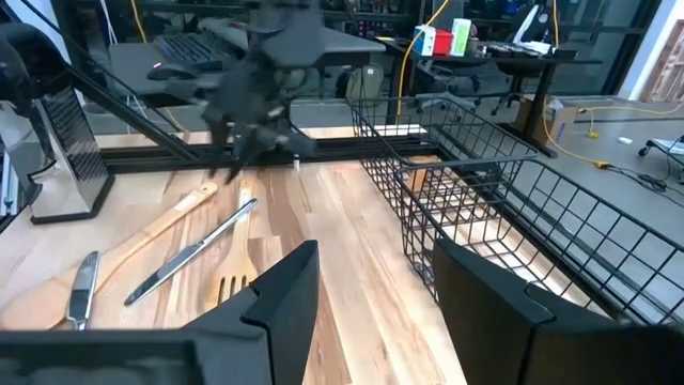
<question>Looking at the gripper, is the utensil at pixel x=188, y=252 off to its left or its right?</question>
<answer>Left</answer>
<question>how far in front of the tool tip is the slotted wooden spatula at pixel x=236, y=273, along the approach
Give it in inches.</question>
<answer>Approximately 10.1 inches</answer>
<question>How far is it, along the gripper's heading, from the fingertips to the utensil at pixel x=188, y=252 (inches)?</question>
<answer>Approximately 11.4 inches</answer>
<question>How much should the hand move in the plane at right angles to the fingers to point right at the slotted wooden spatula at pixel x=236, y=273 (inches)?</question>
<answer>Left by 5.8 inches / down by 7.0 inches</answer>
<question>Using the camera on my hand, how far up or down is the utensil at pixel x=188, y=252 from where I point (inches)?</question>
<answer>Down by 6.8 inches</answer>
